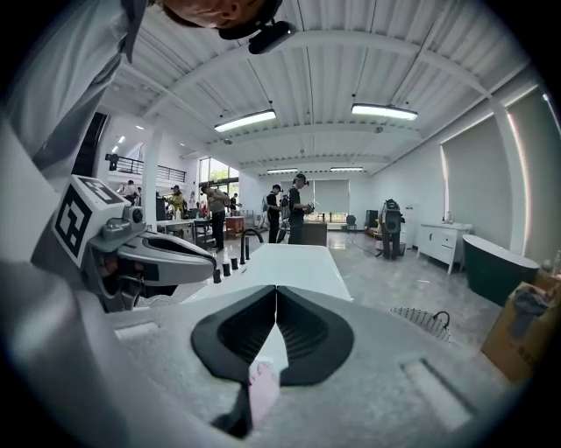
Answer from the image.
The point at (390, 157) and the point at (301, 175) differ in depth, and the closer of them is the point at (301, 175).
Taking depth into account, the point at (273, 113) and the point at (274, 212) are 1.9 m apart.
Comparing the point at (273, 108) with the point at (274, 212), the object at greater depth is the point at (274, 212).
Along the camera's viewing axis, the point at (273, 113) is 1.7 m out.
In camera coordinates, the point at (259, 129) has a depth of 2.6 m.
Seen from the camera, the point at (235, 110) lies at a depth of 2.0 m.
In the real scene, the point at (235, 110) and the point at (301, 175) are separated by 1.8 m, point to point.
